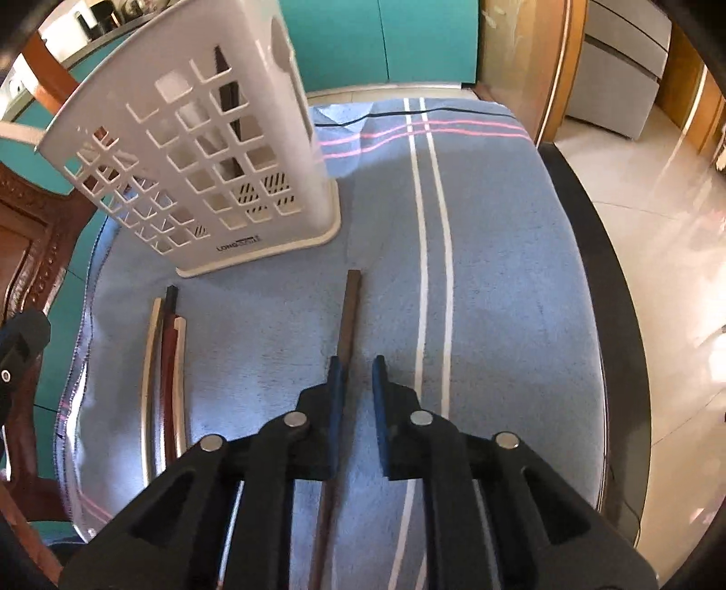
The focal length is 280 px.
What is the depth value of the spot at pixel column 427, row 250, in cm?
16.5 centimeters
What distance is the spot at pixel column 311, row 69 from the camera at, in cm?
96.8 centimeters
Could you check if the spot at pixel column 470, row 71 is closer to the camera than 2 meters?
yes
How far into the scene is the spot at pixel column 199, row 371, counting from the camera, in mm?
161 millimeters
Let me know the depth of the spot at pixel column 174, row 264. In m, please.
0.206 meters
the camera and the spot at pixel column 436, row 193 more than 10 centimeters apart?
yes
